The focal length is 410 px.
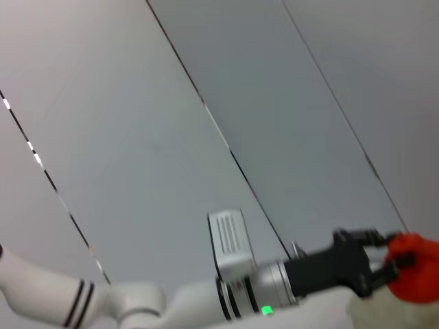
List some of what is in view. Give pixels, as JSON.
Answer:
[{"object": "orange", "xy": [411, 268]}]

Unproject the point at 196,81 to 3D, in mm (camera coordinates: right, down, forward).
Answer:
(-64, -196, 971)

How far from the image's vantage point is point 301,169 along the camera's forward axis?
0.839 m

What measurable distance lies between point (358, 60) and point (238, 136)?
0.388m

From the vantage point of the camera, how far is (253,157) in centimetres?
94.3

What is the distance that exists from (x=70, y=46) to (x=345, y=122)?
24.19 inches

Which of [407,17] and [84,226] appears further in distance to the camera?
[84,226]

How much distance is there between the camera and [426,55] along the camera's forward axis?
523 millimetres

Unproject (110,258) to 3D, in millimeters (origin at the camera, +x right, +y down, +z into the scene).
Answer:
(-246, 200, 903)

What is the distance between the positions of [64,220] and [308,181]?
1.698 feet

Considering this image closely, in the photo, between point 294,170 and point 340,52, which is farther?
point 294,170

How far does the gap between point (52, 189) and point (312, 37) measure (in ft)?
1.986

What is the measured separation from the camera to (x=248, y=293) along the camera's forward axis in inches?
18.74

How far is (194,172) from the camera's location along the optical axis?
0.978 m

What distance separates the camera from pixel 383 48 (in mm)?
564

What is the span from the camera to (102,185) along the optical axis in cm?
91.1

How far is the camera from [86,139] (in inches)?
35.83
